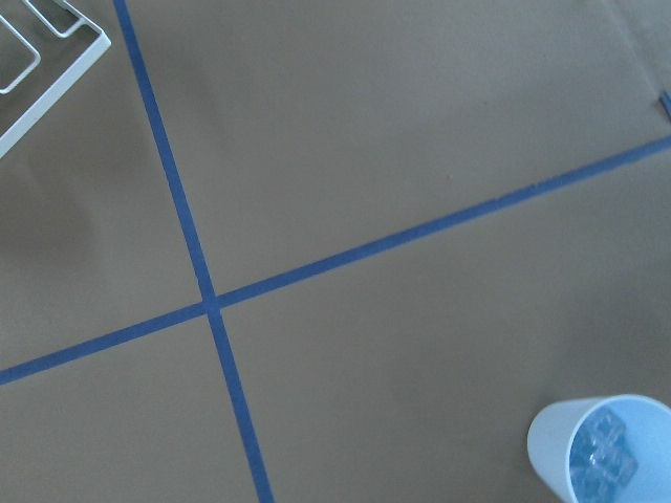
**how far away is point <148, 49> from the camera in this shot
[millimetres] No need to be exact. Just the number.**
388

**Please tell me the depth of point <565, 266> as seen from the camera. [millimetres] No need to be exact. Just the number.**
368

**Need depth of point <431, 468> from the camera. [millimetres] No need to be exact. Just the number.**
344

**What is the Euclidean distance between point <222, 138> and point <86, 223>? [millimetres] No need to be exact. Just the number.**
120

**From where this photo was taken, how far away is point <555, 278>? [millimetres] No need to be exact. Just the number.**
367

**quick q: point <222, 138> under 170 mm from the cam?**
no

